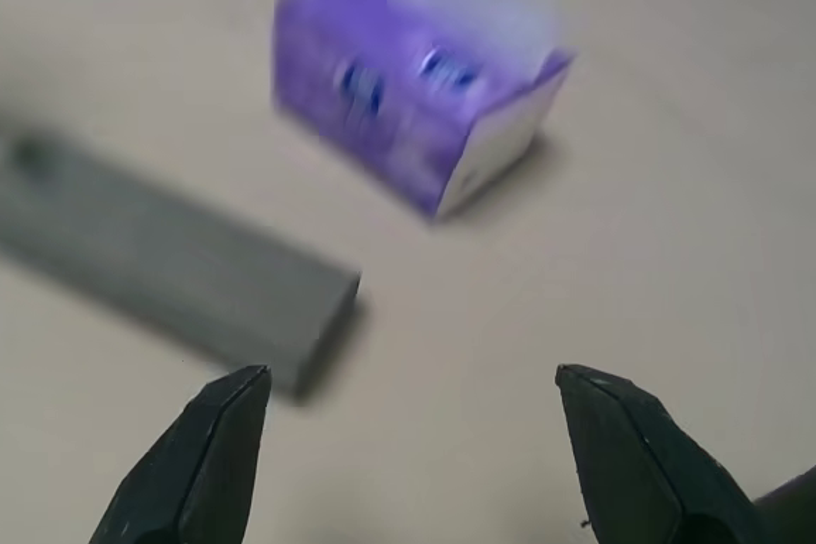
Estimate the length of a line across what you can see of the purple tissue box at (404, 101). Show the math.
True size ≈ 14.2 cm
Endpoints: (274, 59), (528, 142)
Size in the image = sqrt((528 - 274)^2 + (142 - 59)^2) = 267 px
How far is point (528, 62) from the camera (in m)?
0.249
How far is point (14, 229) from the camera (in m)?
0.220
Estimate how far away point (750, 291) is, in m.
0.300
